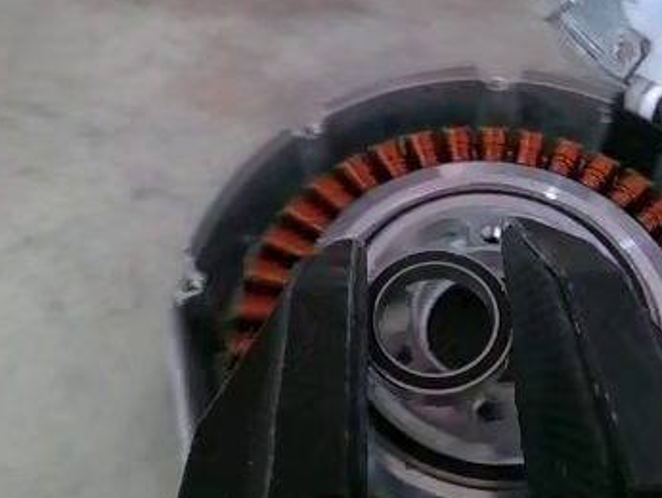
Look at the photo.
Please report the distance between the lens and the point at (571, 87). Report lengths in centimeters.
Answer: 11.4
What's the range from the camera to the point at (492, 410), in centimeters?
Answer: 10.2
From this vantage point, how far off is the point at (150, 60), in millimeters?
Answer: 157
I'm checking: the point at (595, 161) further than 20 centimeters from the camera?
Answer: Nope
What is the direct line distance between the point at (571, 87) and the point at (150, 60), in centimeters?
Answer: 8.8
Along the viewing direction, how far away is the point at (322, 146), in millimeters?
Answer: 117
